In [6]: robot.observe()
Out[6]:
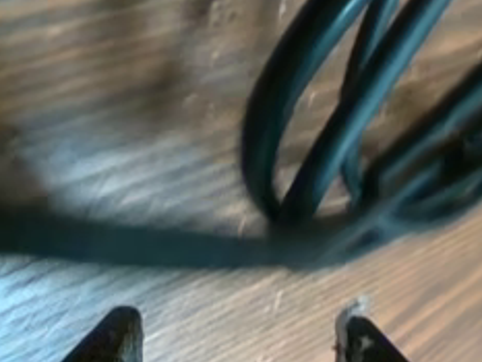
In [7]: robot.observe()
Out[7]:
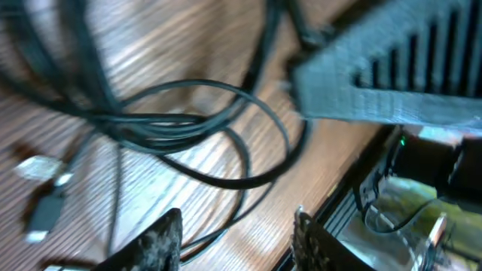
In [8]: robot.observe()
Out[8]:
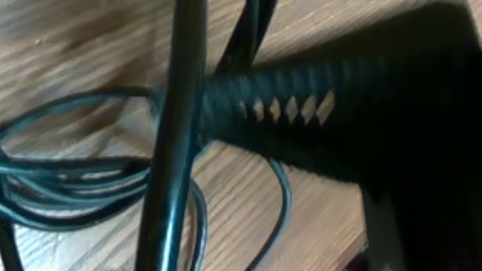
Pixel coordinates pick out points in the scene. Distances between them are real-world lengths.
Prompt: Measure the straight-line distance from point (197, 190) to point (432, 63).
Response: 13.1 cm

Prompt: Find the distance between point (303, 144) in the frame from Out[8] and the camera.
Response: 15.3 cm

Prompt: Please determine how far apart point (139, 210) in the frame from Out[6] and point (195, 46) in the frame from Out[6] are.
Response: 2.9 cm

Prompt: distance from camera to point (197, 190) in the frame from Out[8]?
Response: 23.3 cm

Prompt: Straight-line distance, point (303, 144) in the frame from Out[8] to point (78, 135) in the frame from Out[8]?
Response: 7.8 cm

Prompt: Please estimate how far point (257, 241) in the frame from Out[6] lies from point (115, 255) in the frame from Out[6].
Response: 3.1 cm

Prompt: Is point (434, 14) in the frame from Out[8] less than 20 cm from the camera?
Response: Yes

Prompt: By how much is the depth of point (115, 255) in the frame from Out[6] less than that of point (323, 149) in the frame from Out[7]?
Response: 17.6 cm

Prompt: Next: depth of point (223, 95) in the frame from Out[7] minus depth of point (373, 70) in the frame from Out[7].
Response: 11.4 cm

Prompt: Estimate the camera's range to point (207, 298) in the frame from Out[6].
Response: 13.4 cm

